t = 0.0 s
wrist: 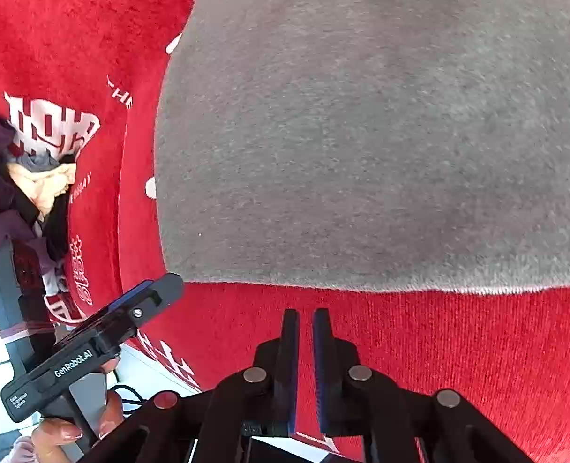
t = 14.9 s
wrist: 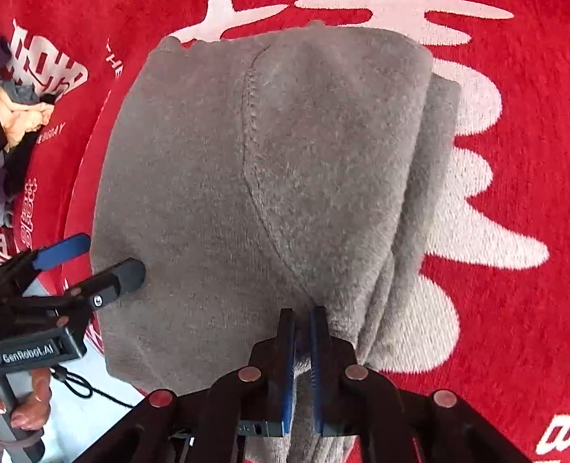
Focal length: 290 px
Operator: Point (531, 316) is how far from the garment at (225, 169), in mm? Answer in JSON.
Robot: {"estimate_mm": 164}
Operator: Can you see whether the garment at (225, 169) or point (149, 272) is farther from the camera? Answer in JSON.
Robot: {"estimate": "point (149, 272)"}
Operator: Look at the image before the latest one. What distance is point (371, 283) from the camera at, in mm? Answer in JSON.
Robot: {"estimate_mm": 127}
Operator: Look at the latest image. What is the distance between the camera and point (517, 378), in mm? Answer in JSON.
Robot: {"estimate_mm": 97}
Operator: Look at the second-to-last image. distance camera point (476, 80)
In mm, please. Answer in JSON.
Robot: {"estimate_mm": 92}
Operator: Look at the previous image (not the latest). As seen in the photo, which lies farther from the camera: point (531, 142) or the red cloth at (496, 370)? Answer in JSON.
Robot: {"estimate": "red cloth at (496, 370)"}
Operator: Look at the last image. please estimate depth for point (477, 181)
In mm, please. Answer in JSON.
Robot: {"estimate_mm": 124}
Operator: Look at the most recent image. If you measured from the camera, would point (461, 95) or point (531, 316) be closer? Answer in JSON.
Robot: {"estimate": "point (531, 316)"}
